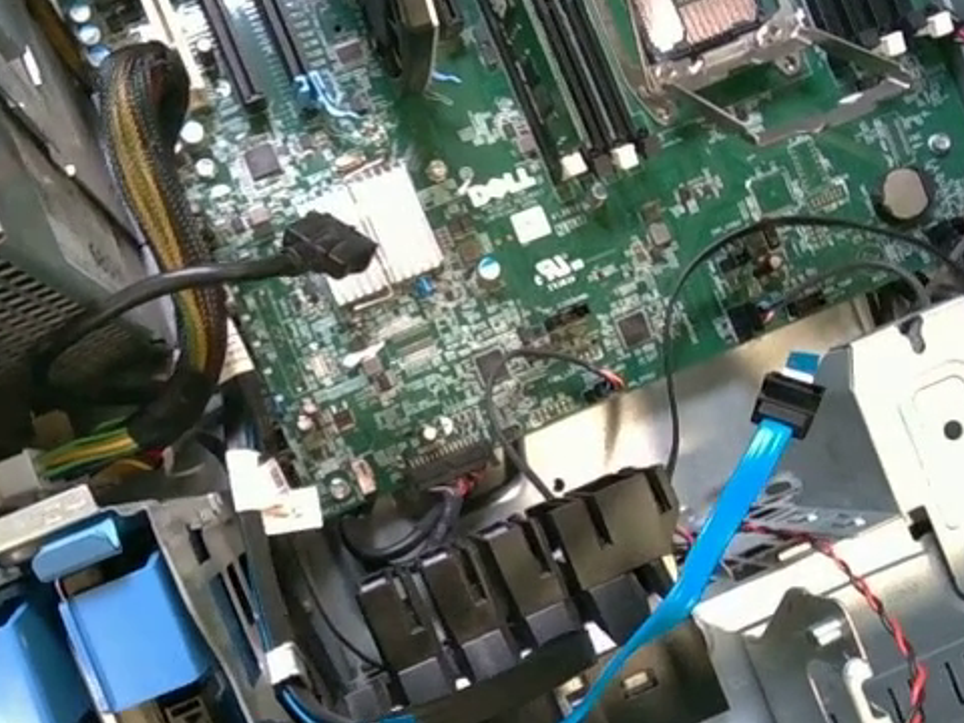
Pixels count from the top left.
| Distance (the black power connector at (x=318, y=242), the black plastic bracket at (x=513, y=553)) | 11 cm |
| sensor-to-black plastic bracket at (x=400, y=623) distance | 23 cm |
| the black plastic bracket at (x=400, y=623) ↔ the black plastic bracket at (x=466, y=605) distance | 2 cm |
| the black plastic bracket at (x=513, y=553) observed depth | 24 cm |
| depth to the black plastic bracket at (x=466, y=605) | 23 cm |
